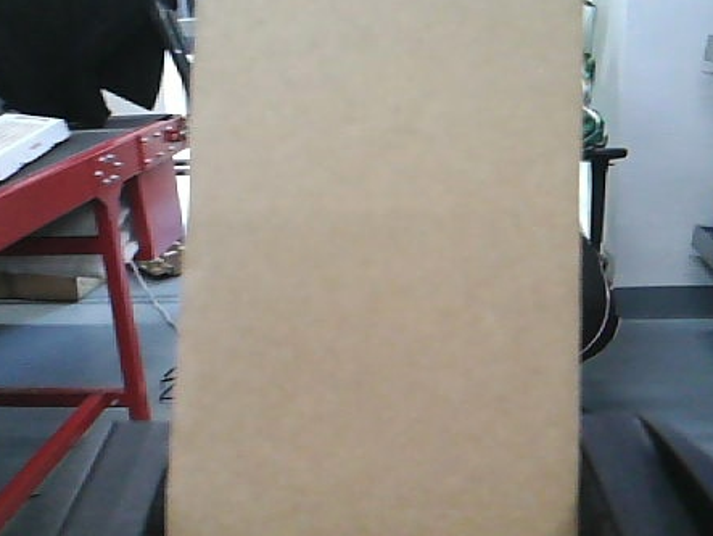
The estimated depth of pixel 396,61 from the camera is 90 mm.
In the depth comparison of the tan cardboard box at 382,296 and pixel 34,84, the closer one is the tan cardboard box at 382,296.
The vector from pixel 694,8 to the tan cardboard box at 382,296 has a length of 2408 mm.
Measured from the camera, the farther of pixel 694,8 and pixel 214,317 is pixel 694,8.
The distance of pixel 240,503 from pixel 214,317 is about 20 mm.
